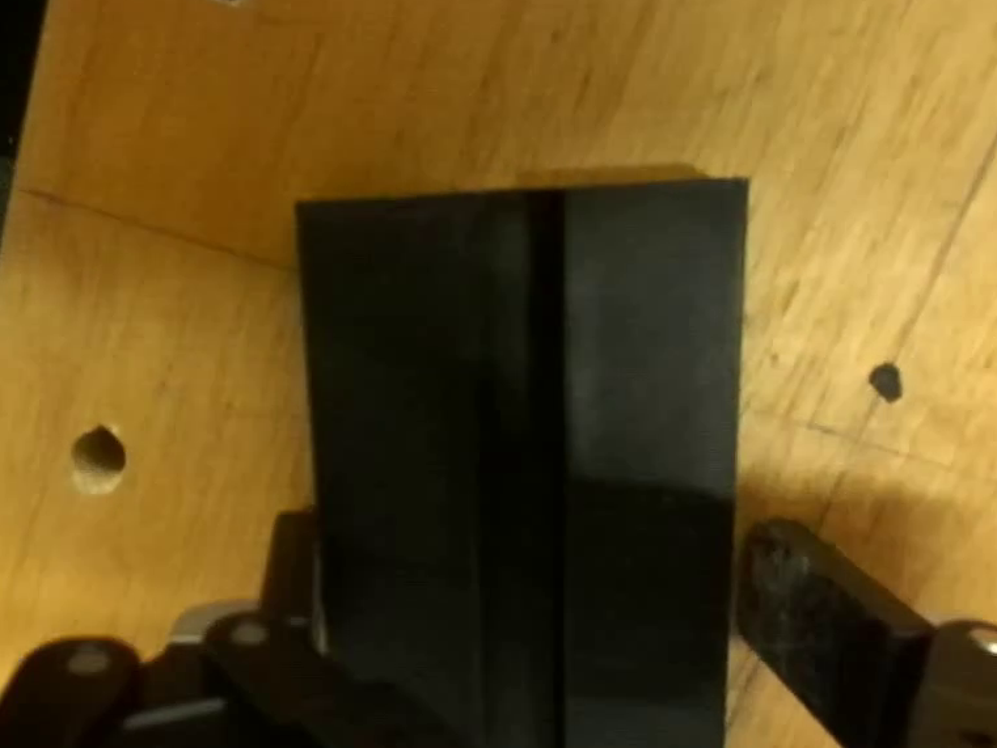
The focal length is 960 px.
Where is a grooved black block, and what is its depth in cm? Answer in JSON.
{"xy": [526, 313], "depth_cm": 14.3}
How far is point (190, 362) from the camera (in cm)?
16.0
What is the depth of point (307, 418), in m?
0.161
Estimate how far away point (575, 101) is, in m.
0.146
